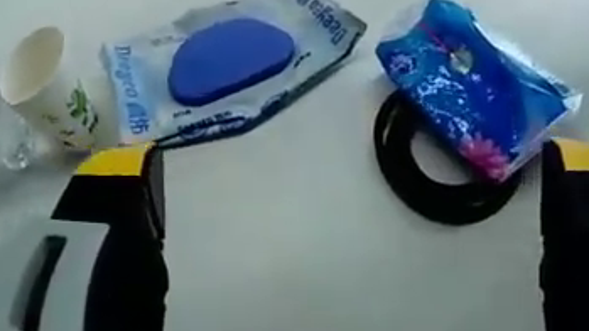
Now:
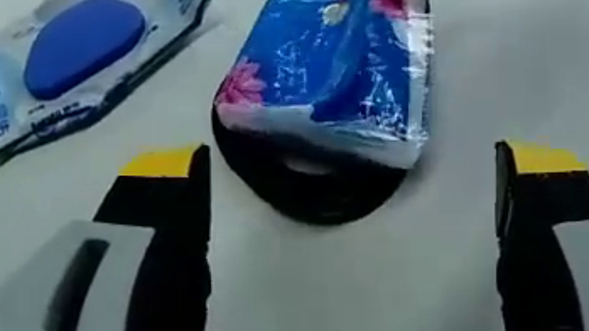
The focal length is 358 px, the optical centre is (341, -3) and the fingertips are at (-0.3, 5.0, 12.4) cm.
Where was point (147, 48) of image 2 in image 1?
[302, 71]
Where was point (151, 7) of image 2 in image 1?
[300, 34]
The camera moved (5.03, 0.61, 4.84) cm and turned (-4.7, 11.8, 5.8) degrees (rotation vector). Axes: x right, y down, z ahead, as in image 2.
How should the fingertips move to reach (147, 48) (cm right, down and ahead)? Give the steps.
Match in image 1: (302, 71)
Lens distortion: too large to triangulate
Depth ≈ 21.6 cm
Right of the camera ≈ -13.1 cm
Down from the camera ≈ 3.5 cm
From the fingertips = (right, down, depth) − fingertips = (-13.1, 3.5, 21.6) − (-0.3, 5.0, 12.4) = (-12.8, -1.5, 9.2) cm
Between the fingers? no
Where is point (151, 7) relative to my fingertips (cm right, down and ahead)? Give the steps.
Match in image 1: (300, 34)
Lens distortion: too large to triangulate
Depth ≈ 24.6 cm
Right of the camera ≈ -14.5 cm
Down from the camera ≈ 0.8 cm
From the fingertips = (right, down, depth) − fingertips = (-14.5, 0.8, 24.6) − (-0.3, 5.0, 12.4) = (-14.2, -4.2, 12.2) cm
Between the fingers? no
